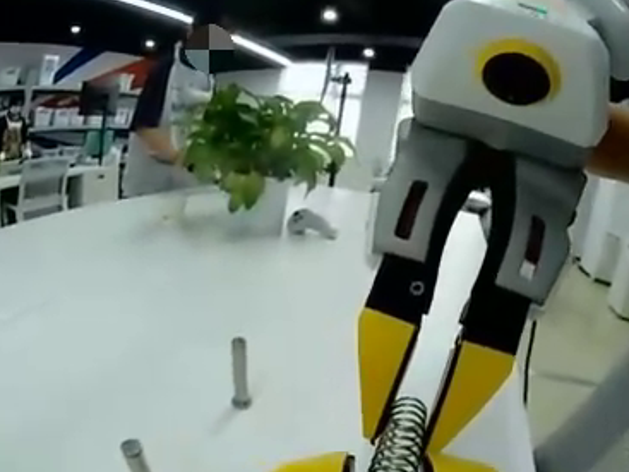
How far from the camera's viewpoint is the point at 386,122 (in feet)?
16.533

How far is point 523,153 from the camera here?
0.424ft

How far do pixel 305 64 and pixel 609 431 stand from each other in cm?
587.7

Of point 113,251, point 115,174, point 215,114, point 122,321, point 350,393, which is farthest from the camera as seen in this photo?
point 115,174

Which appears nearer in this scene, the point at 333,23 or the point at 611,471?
the point at 611,471

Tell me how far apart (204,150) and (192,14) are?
15.813ft

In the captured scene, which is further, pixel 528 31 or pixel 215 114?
pixel 215 114

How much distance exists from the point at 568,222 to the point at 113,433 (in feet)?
0.996

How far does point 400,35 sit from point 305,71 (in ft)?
5.295

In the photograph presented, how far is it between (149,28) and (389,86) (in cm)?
386.0

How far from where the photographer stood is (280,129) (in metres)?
0.724

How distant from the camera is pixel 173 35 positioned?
15.519ft

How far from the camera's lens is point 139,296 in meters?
0.437

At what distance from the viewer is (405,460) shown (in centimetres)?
10.3

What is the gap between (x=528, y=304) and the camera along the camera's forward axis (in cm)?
11.3

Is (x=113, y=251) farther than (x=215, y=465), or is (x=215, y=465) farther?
(x=113, y=251)

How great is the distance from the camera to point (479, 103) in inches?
4.57

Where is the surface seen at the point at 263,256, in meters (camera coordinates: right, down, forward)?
(-0.092, 0.035, 0.645)

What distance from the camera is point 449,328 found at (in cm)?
41.5

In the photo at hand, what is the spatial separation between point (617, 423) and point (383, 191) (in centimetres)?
23.1

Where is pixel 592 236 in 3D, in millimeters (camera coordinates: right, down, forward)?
(3621, -120, 3793)

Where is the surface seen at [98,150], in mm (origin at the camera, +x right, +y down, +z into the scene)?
(-2392, -987, 3391)

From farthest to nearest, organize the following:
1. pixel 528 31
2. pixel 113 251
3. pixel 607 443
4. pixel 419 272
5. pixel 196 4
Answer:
pixel 196 4 → pixel 113 251 → pixel 607 443 → pixel 419 272 → pixel 528 31
